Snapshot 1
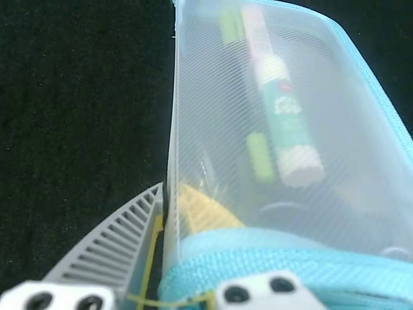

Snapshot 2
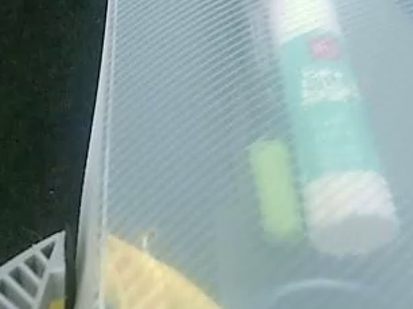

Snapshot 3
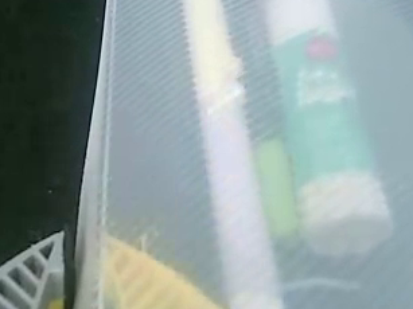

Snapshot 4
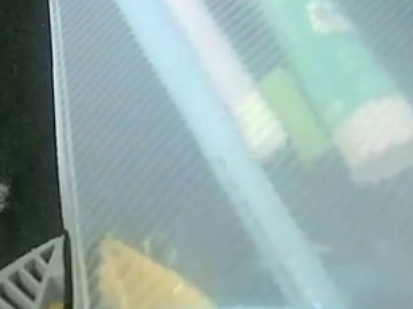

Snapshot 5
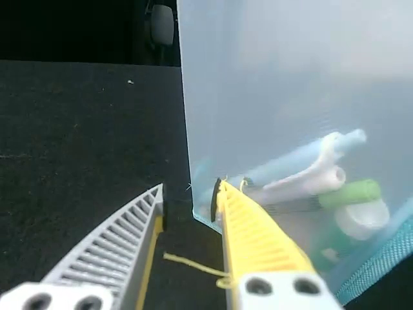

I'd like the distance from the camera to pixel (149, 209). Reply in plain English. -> Roughly 11.8 centimetres from the viewpoint.
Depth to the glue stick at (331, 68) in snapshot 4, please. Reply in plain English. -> Close to 18.8 centimetres.
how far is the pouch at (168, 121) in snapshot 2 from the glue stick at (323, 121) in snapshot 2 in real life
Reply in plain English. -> Best guess: 5.2 centimetres.
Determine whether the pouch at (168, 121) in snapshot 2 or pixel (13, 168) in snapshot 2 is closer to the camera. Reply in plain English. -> That's the pouch at (168, 121) in snapshot 2.
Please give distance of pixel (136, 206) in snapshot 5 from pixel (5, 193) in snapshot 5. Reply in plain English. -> They're about 25.5 centimetres apart.
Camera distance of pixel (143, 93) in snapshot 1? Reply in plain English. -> It's about 23.5 centimetres away.
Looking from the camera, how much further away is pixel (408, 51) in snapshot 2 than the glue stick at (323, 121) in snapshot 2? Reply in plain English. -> By about 3.3 centimetres.
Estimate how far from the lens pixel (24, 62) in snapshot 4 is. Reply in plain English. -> I'd say 23.7 centimetres.
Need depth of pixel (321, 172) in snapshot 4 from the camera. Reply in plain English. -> Somewhere near 17.8 centimetres.
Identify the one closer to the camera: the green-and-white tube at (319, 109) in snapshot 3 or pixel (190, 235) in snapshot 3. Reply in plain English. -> Pixel (190, 235) in snapshot 3 is closer.
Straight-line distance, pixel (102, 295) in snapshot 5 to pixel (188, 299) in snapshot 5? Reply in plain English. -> Roughly 16.9 centimetres in a straight line.
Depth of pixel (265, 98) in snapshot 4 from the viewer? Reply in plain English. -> Somewhere near 18.1 centimetres.
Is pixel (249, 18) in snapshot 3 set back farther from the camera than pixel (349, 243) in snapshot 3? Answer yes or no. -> Yes
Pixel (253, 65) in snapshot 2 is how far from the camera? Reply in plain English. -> I'd say 20.5 centimetres.
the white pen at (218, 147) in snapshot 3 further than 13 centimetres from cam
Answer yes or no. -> Yes
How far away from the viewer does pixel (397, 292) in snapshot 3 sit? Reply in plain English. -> About 18.1 centimetres from the camera.
